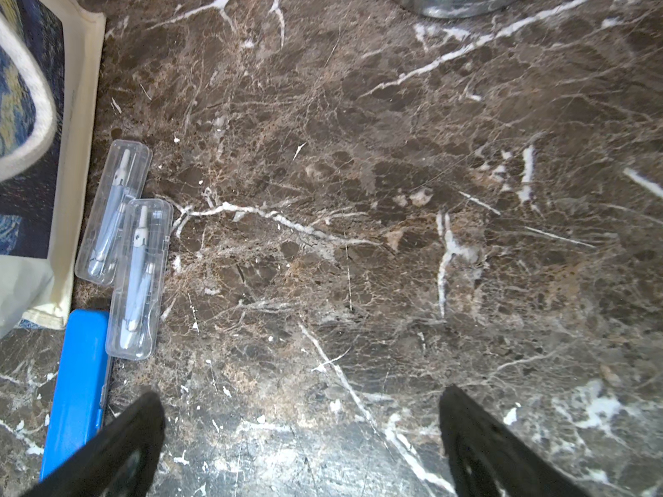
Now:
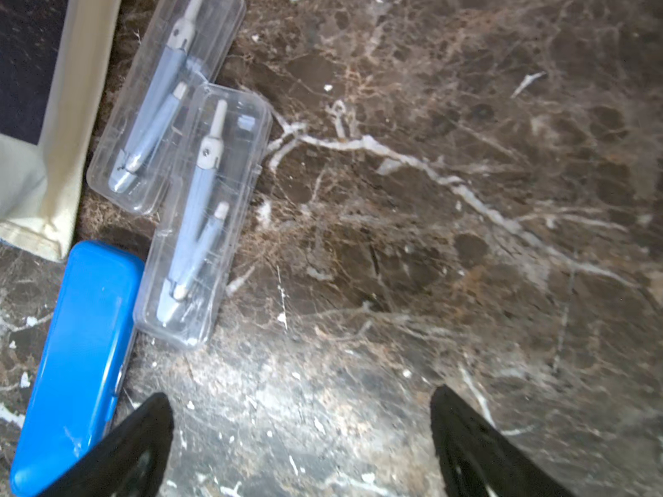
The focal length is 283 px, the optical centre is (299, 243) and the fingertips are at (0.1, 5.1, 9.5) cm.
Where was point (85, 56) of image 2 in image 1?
[69, 204]
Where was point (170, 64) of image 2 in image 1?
[115, 194]
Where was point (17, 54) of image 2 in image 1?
[32, 217]
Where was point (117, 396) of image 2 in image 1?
[103, 409]
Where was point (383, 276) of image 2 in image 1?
[247, 281]
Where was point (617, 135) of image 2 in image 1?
[349, 164]
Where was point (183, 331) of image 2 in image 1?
[137, 350]
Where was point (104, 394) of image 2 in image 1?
[93, 408]
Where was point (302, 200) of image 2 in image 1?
[196, 249]
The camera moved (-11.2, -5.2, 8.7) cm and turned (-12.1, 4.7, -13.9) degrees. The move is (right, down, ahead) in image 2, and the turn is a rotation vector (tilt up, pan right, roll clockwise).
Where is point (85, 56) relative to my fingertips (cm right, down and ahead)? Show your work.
Match in image 1: (69, 204)
Lens distortion: small
Corrected for the turn = (69, 204) rotated by (12.1, -4.7, 13.9) degrees = (34, 67)
Shift in x = 34 - 85 = -51 px
Pixels from centre = 34 - 299 = -265 px
Depth = (focal length × move right - pixels from centre × move ahead) / shift = (283 × (-11.2) - (-265) × 8.7) / (-51) = (-3169.6 - (-2305.5)) / (-51) = -864.1 / (-51) = 16.9 cm
Right of the camera ≈ -12.8 cm
Down from the camera ≈ -10.5 cm
Offset = (right, down, depth) - fingertips = (-12.8, -10.5, 16.9) - (0.1, 5.1, 9.5) = (-12.9, -15.6, 7.4) cm
If I closed now, would that point be between the fingertips? no
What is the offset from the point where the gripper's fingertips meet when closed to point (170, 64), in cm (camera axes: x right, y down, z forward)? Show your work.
Match in image 1: (115, 194)
Lens distortion: small
Corrected for the turn = (115, 194) rotated by (12.1, -4.7, 13.9) degrees = (91, 71)
Shift in x = 91 - 170 = -79 px
Pixels from centre = 91 - 299 = -208 px
Depth = (focal length × move right - pixels from centre × move ahead) / shift = (283 × (-11.2) - (-208) × 8.7) / (-79) = (-3169.6 - (-1809.6)) / (-79) = -1360 / (-79) = 17.2 cm
Right of the camera ≈ -7.8 cm
Down from the camera ≈ -10.2 cm
Offset = (right, down, depth) - fingertips = (-7.8, -10.2, 17.2) - (0.1, 5.1, 9.5) = (-7.9, -15.3, 7.7) cm
If I closed now, would that point be between the fingertips? no
